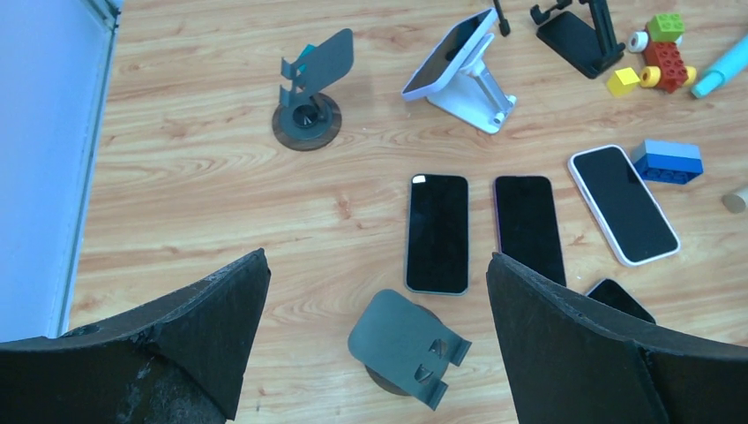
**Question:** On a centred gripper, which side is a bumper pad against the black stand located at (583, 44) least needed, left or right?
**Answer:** Left

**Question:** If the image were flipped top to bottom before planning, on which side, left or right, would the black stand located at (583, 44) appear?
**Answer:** Right

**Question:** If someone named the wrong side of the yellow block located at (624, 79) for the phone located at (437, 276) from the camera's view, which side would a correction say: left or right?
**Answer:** Left

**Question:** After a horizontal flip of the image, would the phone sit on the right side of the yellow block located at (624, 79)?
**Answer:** Yes

